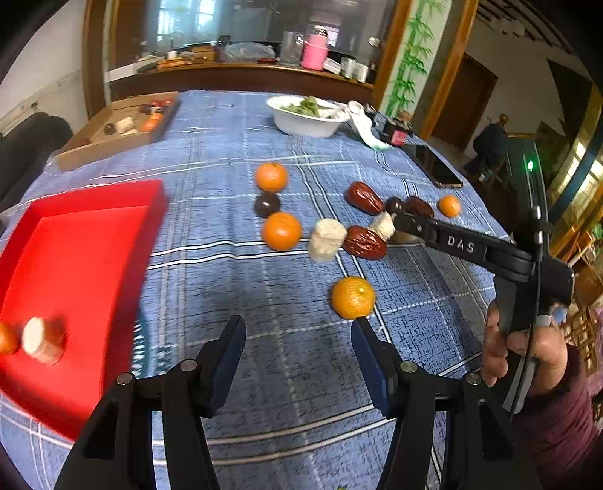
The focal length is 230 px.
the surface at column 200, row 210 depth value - 218 millimeters
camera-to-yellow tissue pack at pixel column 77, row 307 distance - no yellow tissue pack in this image
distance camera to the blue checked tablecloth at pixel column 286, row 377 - 139 millimeters
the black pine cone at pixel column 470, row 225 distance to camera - not in frame
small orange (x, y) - column 449, row 206
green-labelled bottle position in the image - green-labelled bottle not visible
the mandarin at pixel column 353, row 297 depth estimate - 160 millimeters
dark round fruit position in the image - column 267, row 204
